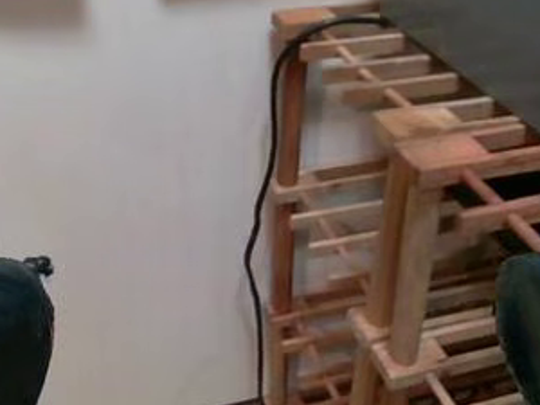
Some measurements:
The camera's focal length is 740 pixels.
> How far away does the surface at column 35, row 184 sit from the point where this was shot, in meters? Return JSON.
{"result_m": 0.678}
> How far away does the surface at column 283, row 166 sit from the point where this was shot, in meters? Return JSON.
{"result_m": 0.733}
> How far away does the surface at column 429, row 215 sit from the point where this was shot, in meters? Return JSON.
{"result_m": 0.470}
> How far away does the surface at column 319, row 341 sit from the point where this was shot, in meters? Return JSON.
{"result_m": 0.853}
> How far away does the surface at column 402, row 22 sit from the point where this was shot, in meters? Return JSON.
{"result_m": 0.628}
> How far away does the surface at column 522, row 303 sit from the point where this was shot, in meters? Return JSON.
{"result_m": 0.098}
